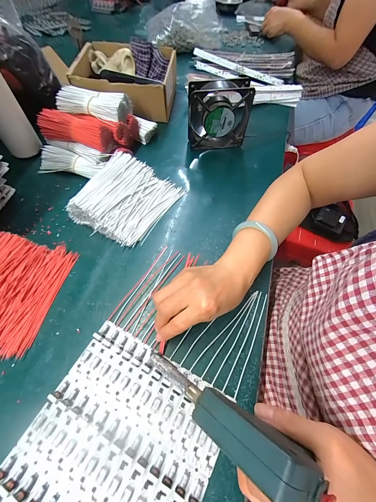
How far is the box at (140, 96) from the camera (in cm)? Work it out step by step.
Edge pixels: (67, 79), (176, 79)
Physical span ≈ 26.6 cm
Apparent span = 176 - 67 = 109 px
Focal length ≈ 220 px
Distance = focal length * physical span / apparent span = 220 * 26.6 / 109 = 53.7 cm
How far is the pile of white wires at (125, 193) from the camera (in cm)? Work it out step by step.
Edge pixels: (153, 169), (94, 231)
Physical span ≈ 15.5 cm
Apparent span = sqrt((153 - 94)^2 + (231 - 169)^2) = 86 px
Distance = focal length * physical span / apparent span = 220 * 15.5 / 86 = 39.7 cm
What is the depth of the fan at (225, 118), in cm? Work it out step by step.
Edge pixels: (220, 79), (220, 149)
Physical span ≈ 14.4 cm
Apparent span = 149 - 79 = 70 px
Distance = focal length * physical span / apparent span = 220 * 14.4 / 70 = 45.3 cm
